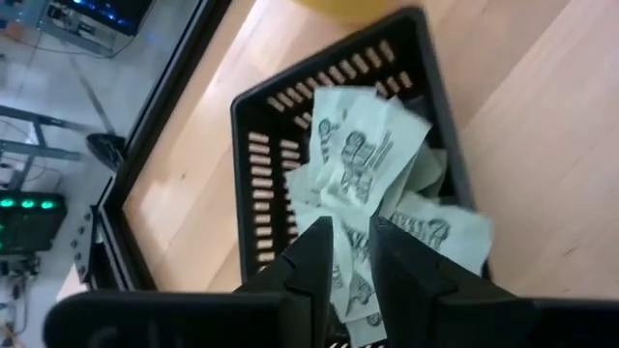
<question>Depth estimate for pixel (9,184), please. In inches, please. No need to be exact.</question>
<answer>Around 104 inches.</answer>
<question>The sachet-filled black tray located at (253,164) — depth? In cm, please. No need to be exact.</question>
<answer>That's 18 centimeters.</answer>
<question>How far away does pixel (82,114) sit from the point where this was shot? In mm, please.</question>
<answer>About 2536 millimeters.</answer>
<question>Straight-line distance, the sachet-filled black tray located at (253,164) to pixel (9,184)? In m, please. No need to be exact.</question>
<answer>My estimate is 3.53 meters.</answer>
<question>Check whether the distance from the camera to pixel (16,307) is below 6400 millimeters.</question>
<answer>yes</answer>
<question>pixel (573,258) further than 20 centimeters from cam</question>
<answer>no</answer>
